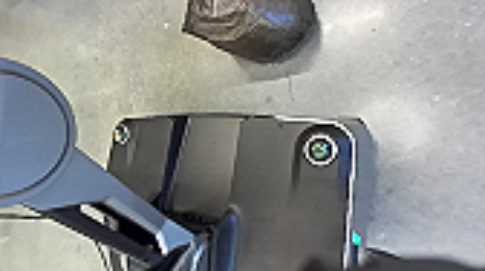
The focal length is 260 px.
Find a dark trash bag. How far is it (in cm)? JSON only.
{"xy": [255, 27], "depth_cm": 66.7}
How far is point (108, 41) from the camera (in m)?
1.242
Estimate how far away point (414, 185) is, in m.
0.624
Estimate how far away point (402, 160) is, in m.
0.640
